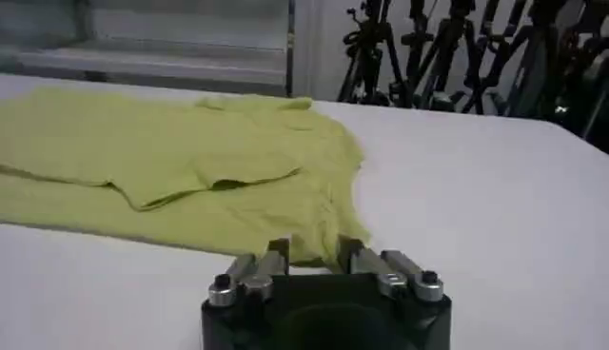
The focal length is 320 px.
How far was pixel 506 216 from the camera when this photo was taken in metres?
0.286

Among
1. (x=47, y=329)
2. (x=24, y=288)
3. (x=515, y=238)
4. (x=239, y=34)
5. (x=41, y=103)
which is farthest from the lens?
(x=239, y=34)

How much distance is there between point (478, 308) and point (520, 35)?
120.1 centimetres

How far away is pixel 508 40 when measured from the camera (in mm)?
1110

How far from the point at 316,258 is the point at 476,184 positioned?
0.211 metres

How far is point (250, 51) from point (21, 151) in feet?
3.304

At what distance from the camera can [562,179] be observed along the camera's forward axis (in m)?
0.354

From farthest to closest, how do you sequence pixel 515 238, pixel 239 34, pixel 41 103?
1. pixel 239 34
2. pixel 41 103
3. pixel 515 238

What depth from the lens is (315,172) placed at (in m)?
0.333

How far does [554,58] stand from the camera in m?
0.947

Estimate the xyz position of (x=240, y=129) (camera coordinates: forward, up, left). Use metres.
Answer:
(0.419, 0.068, 0.090)

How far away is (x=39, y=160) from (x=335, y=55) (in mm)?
1263

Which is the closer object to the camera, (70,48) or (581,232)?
(581,232)

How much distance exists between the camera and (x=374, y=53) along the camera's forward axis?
0.938m

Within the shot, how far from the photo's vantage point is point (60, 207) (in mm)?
258

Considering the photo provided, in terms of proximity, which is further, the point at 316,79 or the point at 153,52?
the point at 316,79

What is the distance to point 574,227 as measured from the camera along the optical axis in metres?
0.277

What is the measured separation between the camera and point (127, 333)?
0.170 m

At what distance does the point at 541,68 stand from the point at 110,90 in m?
1.261

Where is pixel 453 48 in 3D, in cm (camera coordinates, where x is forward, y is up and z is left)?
(105.6, 44.9, -49.0)

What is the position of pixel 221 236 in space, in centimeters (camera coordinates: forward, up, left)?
(24.1, -4.2, 6.7)

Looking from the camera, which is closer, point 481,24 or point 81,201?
point 81,201

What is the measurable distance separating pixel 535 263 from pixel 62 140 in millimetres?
490
